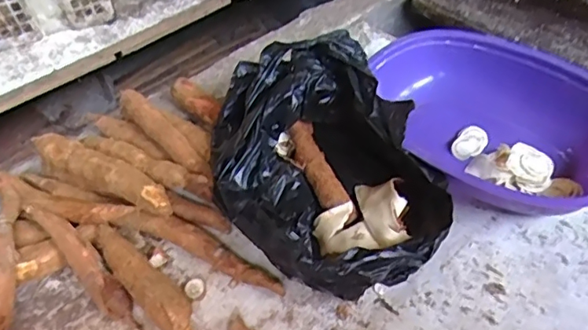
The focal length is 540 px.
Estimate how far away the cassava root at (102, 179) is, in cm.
60.7
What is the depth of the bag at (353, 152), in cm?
56.4
